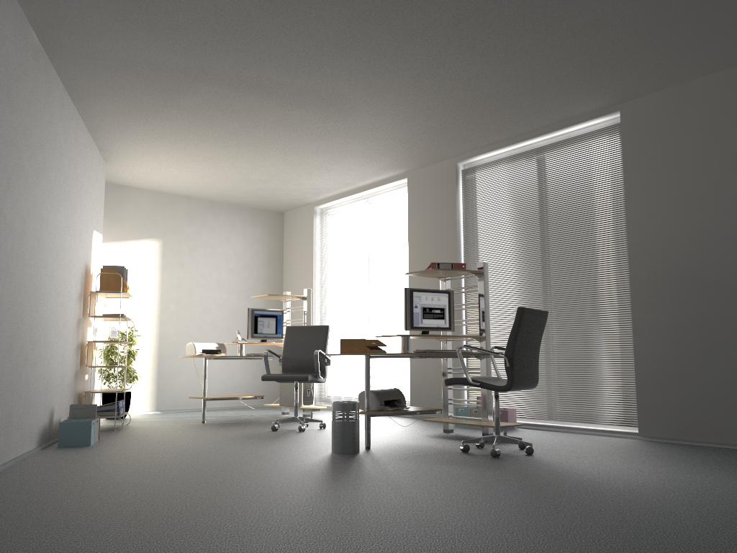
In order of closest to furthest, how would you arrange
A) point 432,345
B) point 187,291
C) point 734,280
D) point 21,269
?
point 21,269
point 734,280
point 432,345
point 187,291

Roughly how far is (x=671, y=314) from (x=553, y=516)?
316 centimetres

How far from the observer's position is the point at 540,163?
6528 mm

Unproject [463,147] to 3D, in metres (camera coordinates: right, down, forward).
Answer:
(1.04, -1.42, 7.01)

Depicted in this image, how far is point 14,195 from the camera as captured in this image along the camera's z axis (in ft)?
13.7

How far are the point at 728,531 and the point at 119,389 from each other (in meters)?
5.75

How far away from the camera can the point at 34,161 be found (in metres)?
4.62

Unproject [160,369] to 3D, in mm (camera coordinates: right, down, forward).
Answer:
(-2781, 1244, 8519)

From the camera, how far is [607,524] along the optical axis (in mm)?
2635

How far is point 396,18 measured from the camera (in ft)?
14.3

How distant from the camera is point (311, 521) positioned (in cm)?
270

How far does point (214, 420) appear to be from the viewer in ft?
24.2

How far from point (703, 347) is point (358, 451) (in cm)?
288

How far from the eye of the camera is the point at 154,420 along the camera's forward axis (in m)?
7.32

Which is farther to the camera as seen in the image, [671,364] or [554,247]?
[554,247]

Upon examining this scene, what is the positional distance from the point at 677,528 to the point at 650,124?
13.2 ft

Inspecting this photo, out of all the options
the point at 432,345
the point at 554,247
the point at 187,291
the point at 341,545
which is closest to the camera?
the point at 341,545

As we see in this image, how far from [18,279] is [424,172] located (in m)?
4.74

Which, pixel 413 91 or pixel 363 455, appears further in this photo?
pixel 413 91

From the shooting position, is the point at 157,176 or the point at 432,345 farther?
the point at 157,176

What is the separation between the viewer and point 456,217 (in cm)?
726

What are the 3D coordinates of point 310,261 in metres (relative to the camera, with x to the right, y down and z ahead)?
(-0.85, -0.23, 9.40)

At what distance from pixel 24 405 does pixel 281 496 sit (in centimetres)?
240
